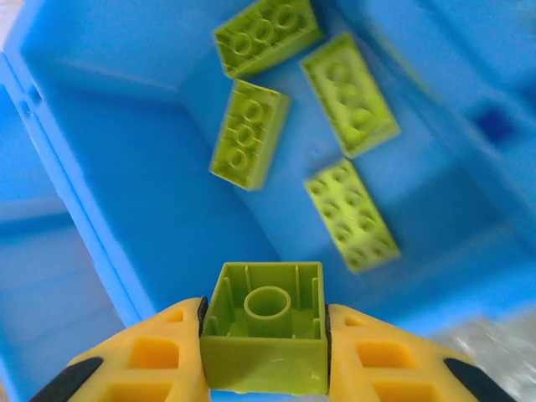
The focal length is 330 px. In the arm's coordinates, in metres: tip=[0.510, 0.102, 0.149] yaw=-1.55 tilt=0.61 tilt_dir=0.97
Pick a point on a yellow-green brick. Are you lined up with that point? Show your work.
Yellow-green brick: pixel (267, 292)
Where the gripper would land, going straight down: (272, 321)
Offset right in the picture ≈ -0.002 m
Offset up in the picture ≈ 0.008 m
Picture right, in the arm's axes = (cos(yaw), sin(yaw)) = (cos(-1.55), sin(-1.55)) = (0.021, -1.000)
Picture up, in the arm's axes = (-sin(yaw), cos(yaw)) = (1.000, 0.021)
Move = offset right × picture right + offset up × picture up = -0.002 × (0.021, -1.000) + 0.008 × (1.000, 0.021) = (0.008, 0.002) m
Goal = tip + move = (0.510, 0.102) + (0.008, 0.002) = (0.518, 0.104) m
Length of the move = √(0.008² + 0.002²) = 0.008 m
Lined up (within 0.02 m)? 0.008 < 0.02, so yes
